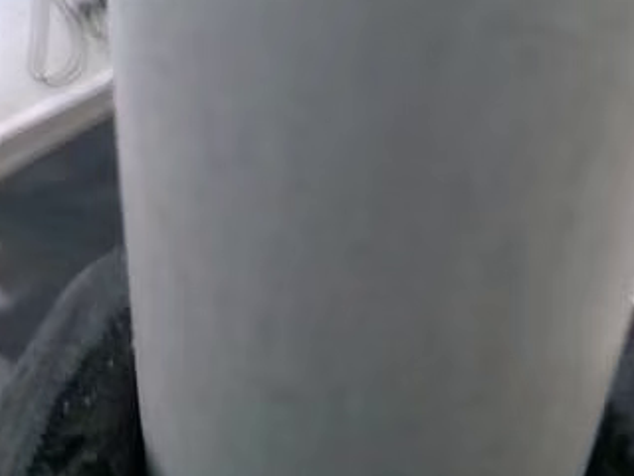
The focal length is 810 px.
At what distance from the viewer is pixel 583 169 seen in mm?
51

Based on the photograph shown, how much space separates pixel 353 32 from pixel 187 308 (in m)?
0.021

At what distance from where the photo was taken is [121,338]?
0.069 metres

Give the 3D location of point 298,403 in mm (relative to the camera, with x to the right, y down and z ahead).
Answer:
(-1, 11, 53)

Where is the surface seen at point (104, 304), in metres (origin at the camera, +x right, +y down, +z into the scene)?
(-0.019, 0.006, 0.072)

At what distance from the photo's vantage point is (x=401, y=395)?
53 mm

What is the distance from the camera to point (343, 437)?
2.10 inches

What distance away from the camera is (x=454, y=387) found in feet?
0.173

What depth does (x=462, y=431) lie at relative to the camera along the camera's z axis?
0.054 m

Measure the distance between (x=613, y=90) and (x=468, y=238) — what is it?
0.040 ft

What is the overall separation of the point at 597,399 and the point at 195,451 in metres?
0.029

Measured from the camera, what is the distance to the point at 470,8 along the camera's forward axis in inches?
1.71

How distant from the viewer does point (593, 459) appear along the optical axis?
2.53 inches

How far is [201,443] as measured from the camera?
0.186ft

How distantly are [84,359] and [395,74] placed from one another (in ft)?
0.122

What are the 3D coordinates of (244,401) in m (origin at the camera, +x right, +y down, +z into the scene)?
(-0.005, 0.011, 0.054)

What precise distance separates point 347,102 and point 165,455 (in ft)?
0.099
